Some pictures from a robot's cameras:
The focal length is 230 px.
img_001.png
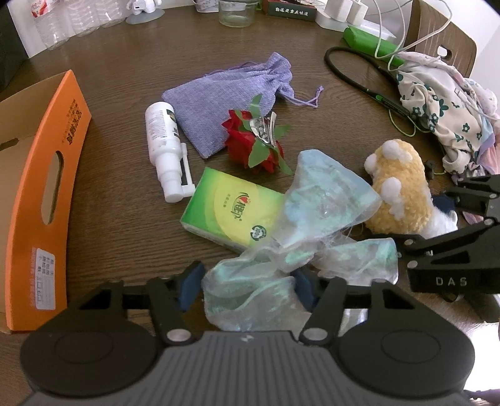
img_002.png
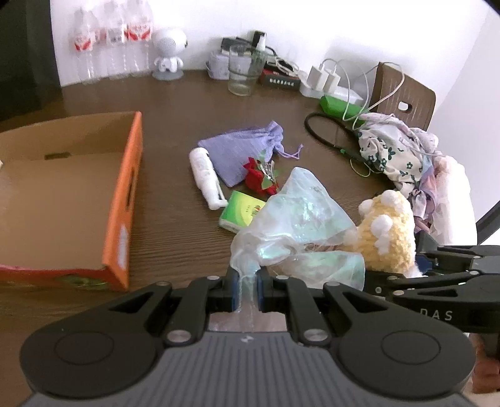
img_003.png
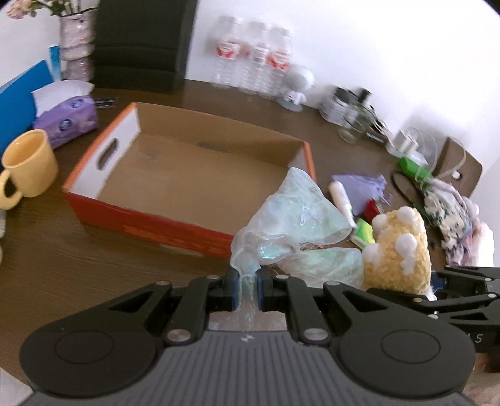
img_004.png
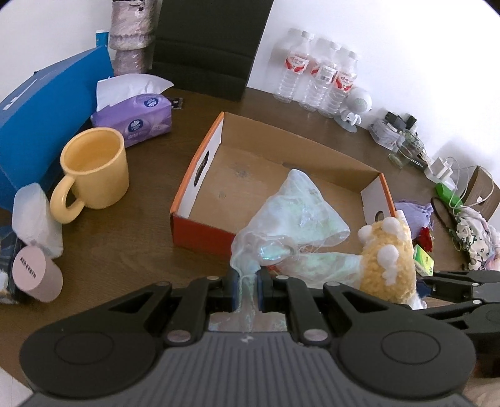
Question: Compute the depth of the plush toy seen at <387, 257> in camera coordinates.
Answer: The plush toy seen at <387, 257> sits about 15.4 cm away.

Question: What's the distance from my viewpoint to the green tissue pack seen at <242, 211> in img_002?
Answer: The depth is 28.3 cm.

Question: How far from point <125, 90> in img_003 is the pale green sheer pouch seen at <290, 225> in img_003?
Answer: 62.1 cm

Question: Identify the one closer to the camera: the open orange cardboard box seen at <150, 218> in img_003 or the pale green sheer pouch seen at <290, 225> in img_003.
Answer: The pale green sheer pouch, by the look of it.

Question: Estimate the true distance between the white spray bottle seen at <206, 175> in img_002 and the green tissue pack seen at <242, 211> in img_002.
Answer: Roughly 6.8 cm.

